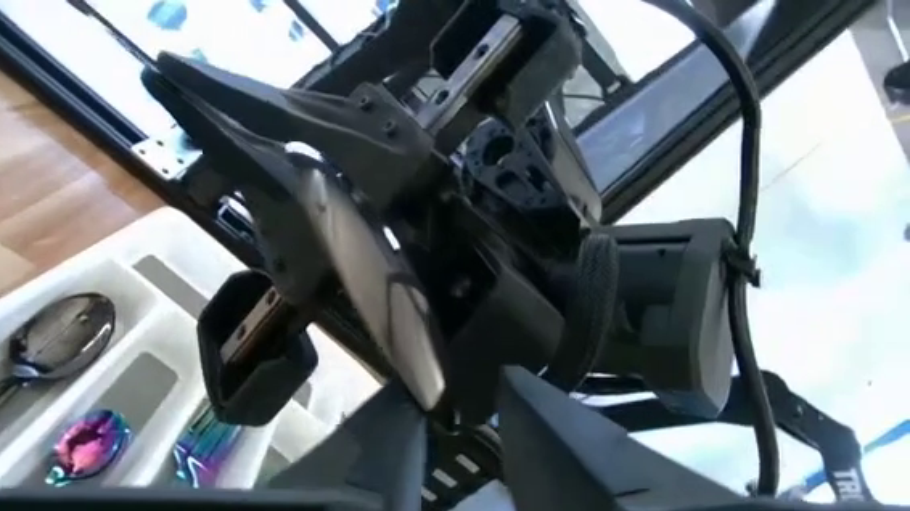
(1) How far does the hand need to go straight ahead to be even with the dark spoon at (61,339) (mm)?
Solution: About 197 millimeters, forward only.
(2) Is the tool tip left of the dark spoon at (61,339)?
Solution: no
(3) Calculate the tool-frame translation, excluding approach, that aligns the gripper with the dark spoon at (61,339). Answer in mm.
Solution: You'd move 223 millimeters to the left and 82 millimeters down.
